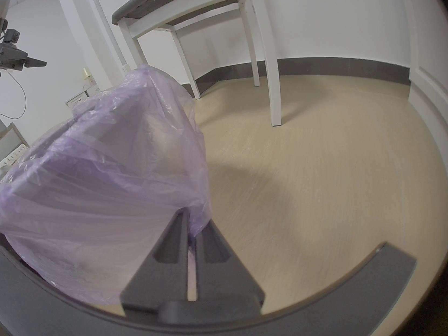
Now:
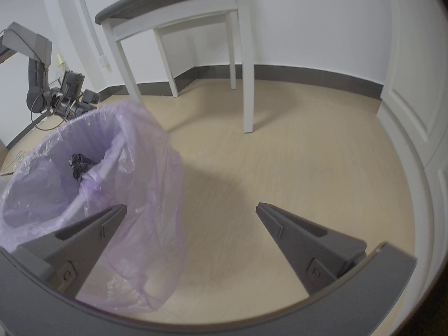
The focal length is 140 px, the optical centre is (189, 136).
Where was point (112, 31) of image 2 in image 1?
[128, 29]
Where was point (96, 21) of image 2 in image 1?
[113, 22]
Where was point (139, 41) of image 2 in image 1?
[158, 46]
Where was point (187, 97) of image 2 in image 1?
[209, 97]
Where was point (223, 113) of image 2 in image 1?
[248, 108]
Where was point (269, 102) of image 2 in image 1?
[297, 94]
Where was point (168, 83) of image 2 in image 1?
[189, 85]
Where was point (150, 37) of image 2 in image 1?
[168, 39]
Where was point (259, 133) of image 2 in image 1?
[289, 125]
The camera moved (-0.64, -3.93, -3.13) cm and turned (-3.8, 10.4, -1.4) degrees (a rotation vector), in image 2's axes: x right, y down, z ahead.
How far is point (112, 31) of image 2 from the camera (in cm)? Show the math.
Same point in image 1: (128, 29)
Lens distortion: too large to triangulate
Depth: about 28.3 cm
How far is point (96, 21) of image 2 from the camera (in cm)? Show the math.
Same point in image 1: (113, 22)
Lens distortion: too large to triangulate
Depth: about 26.2 cm
